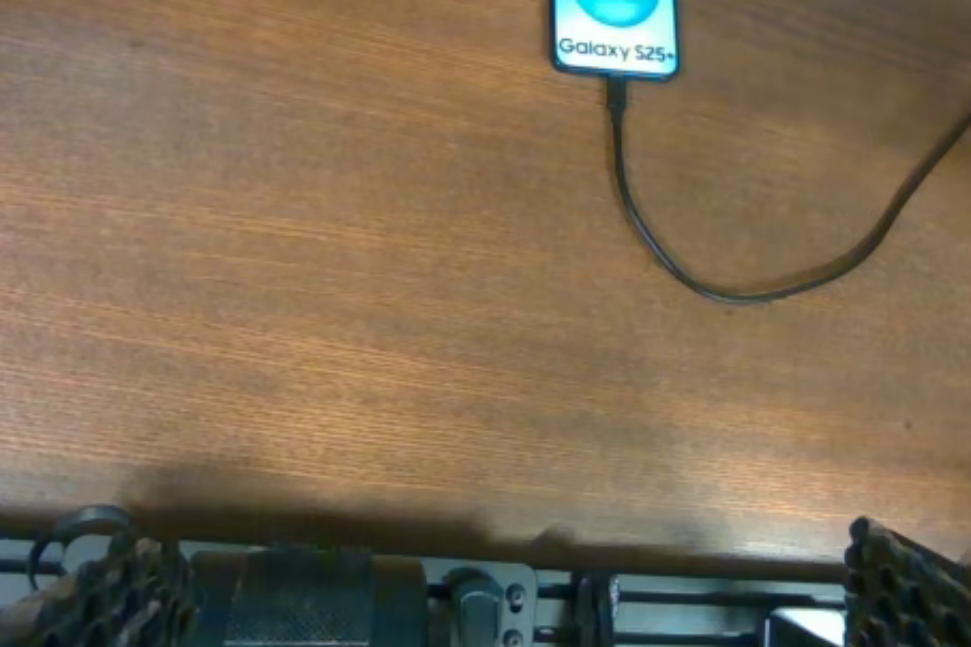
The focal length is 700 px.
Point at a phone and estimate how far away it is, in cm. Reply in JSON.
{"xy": [616, 35], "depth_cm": 39.4}
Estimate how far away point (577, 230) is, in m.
0.38
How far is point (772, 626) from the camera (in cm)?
35.8
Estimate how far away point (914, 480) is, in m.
0.42
